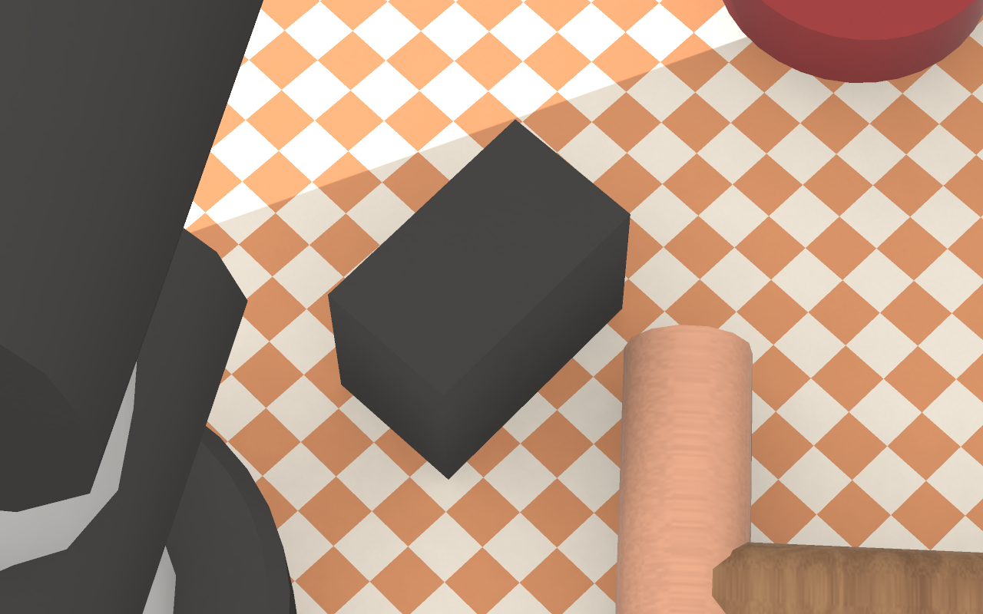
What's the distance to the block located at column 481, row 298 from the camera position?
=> around 21.1 in
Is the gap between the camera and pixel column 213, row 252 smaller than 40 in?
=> yep
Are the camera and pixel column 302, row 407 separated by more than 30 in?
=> nope
